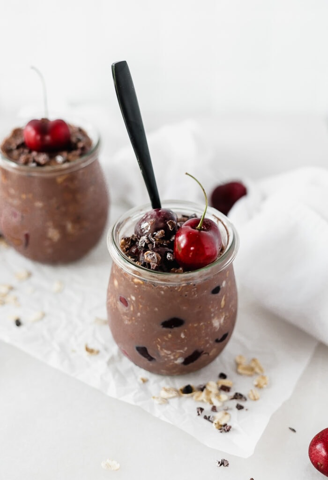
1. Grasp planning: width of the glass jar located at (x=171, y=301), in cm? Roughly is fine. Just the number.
7
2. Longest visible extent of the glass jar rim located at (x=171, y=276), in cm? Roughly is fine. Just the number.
7
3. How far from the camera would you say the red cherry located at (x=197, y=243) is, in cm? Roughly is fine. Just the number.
42
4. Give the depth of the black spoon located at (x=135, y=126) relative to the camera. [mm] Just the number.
439
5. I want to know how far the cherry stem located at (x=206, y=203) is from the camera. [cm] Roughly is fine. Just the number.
43
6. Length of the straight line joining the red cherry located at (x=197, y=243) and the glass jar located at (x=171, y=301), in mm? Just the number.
37
